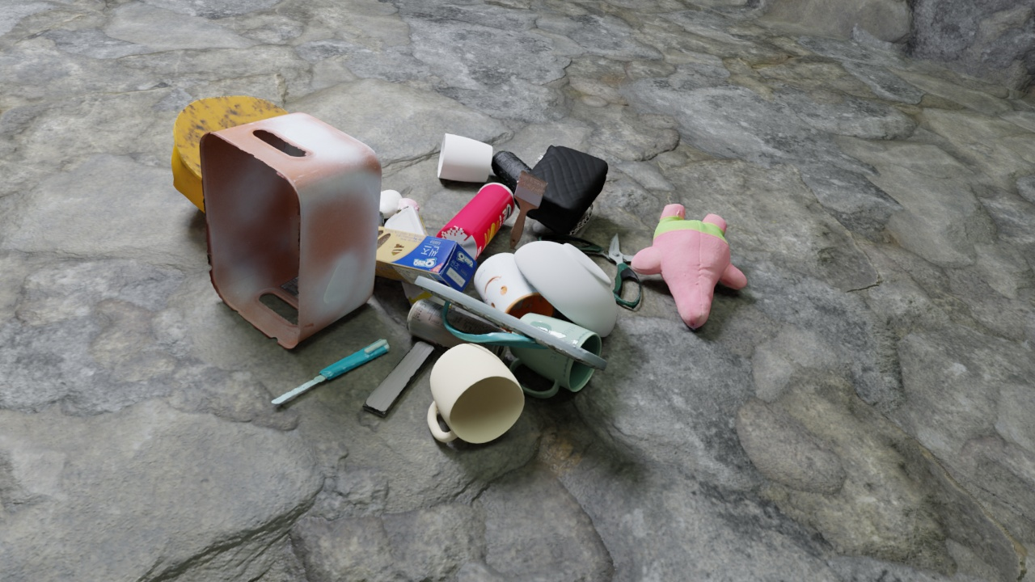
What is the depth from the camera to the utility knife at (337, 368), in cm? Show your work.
Edge pixels: (271, 402), (388, 343)
Actual size across the line of sight ≈ 16.7 cm
Size in pixels = √((388 − 271)² + (402 − 343)²) = 131 px
Focal length ≈ 740 px
Depth = focal length × actual size ÷ size in pixels = 740 × 16.7 ÷ 131 = 94.3 cm
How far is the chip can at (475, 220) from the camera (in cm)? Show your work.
Edge pixels: (505, 185), (458, 244)
Actual size across the line of sight ≈ 11.9 cm
Size in pixels = √((505 − 458)² + (244 − 185)²) = 75 px
Depth = focal length × actual size ÷ size in pixels = 740 × 11.9 ÷ 75 = 117.4 cm
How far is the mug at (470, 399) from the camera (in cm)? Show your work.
Edge pixels: (476, 344), (476, 444)
Actual size across the line of sight ≈ 12.0 cm
Size in pixels = 444 − 344 = 100 px
Depth = focal length × actual size ÷ size in pixels = 740 × 12.0 ÷ 100 = 88.8 cm
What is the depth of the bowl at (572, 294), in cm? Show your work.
Edge pixels: (523, 245), (612, 330)
Actual size across the line of sight ≈ 17.5 cm
Size in pixels = √((612 − 523)² + (330 − 245)²) = 123 px
Depth = focal length × actual size ÷ size in pixels = 740 × 17.5 ÷ 123 = 105.3 cm
